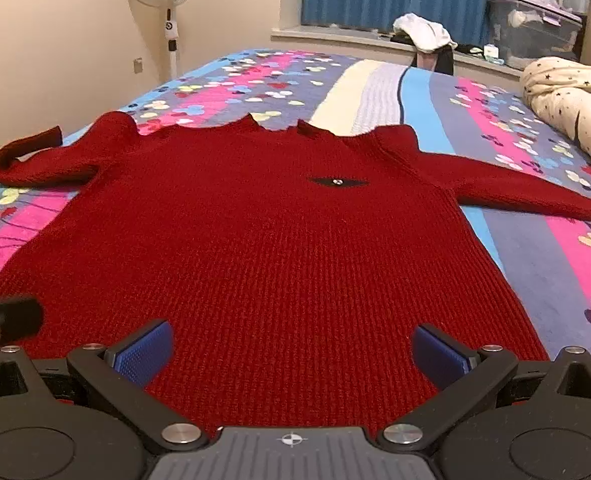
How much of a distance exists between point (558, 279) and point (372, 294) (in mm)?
249

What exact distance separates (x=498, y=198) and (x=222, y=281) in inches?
15.78

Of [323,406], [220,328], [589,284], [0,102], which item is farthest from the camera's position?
[0,102]

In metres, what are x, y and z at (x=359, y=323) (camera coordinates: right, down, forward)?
(0.050, 0.066, 0.290)

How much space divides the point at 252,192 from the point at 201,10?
6.510 feet

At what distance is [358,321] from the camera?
0.292m

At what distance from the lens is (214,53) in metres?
2.031

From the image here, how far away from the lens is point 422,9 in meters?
2.139

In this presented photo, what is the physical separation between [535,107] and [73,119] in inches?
78.33

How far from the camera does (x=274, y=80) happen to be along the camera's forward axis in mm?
1026

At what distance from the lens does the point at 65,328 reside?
251 millimetres

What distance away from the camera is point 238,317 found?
0.289 metres

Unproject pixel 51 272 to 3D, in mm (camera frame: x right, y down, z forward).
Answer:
(-224, 30, 294)

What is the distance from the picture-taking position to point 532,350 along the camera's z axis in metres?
0.259

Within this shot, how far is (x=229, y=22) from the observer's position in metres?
1.921

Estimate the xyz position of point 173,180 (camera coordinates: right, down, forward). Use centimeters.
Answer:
(-15.2, -7.4, 45.0)

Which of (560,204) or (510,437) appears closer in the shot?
(510,437)

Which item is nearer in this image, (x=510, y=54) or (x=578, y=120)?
(x=578, y=120)

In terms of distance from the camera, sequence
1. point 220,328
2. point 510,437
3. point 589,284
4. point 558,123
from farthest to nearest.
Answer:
point 558,123, point 589,284, point 220,328, point 510,437

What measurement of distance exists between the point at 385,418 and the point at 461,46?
2368 mm

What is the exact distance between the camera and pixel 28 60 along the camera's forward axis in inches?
44.68

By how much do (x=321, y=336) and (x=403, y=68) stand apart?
1.453 m

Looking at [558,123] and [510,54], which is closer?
[558,123]
